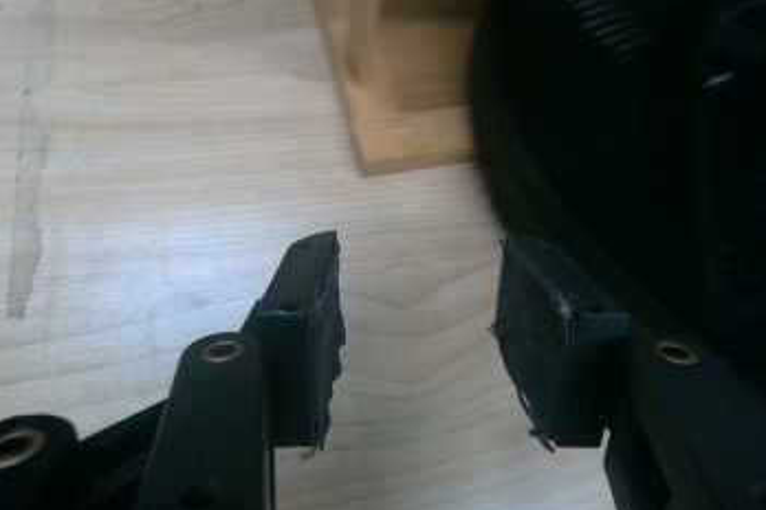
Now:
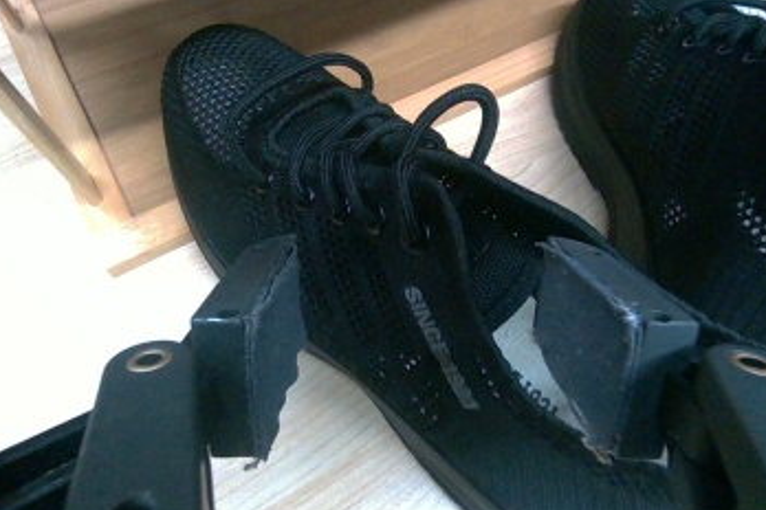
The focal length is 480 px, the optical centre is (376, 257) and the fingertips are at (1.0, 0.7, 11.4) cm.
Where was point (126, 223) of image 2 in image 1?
[394, 117]
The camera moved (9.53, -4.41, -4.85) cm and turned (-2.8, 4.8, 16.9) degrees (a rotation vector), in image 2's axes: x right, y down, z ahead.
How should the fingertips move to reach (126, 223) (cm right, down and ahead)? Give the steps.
Same point in image 1: (394, 117)
Lens distortion: small
Without the rotation = (394, 117) rotated by (2.8, -4.8, -16.9) degrees = (308, 98)
Parallax in x = 308 - 126 = 182 px
Pixels from centre = 308 - 376 = -68 px
Depth = (focal length · move right - pixels from centre · move ahead) / parallax = (480 · 9.53 - (-68) · (-4.85)) / 182 = (4574.4 - 329.8) / 182 = 4244.6 / 182 = 23.3 cm
Right of the camera = (x - centre x) · depth / focal length = (126 - 376) · 23.3 / 480 = -12.1 cm
Down from the camera = (y - centre y) · depth / focal length = (223 - 257) · 23.3 / 480 = -1.7 cm
From the fingertips = (right, down, depth) - fingertips = (-12.1, -1.7, 23.3) - (1.0, 0.7, 11.4) = (-13.1, -2.4, 11.9) cm
Between the fingers? no
